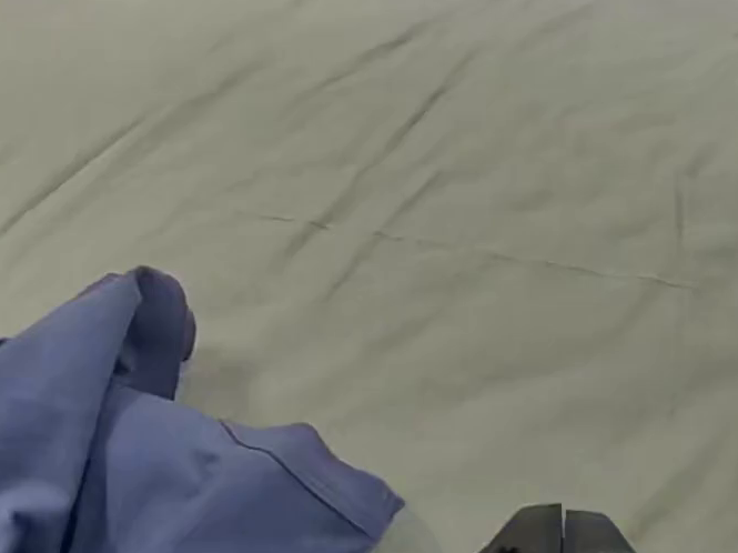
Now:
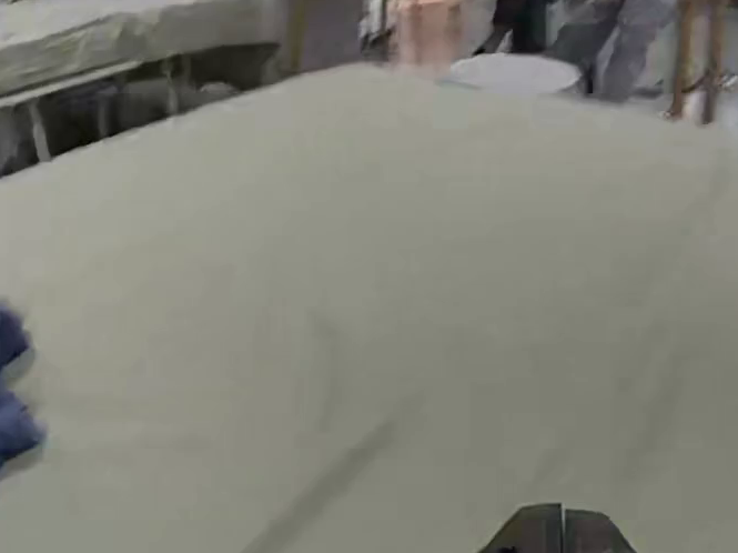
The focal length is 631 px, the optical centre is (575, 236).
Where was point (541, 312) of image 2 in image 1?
[142, 69]
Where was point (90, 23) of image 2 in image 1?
out of view
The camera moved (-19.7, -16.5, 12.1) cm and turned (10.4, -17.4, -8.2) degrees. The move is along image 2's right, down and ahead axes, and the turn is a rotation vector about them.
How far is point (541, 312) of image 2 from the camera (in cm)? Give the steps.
Same point in image 1: (142, 69)
Lens distortion: too large to triangulate
Depth by eye ≈ 50.6 cm
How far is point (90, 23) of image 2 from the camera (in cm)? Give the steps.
Same point in image 1: out of view, so can't triangulate
Depth by eye ≈ 128.2 cm
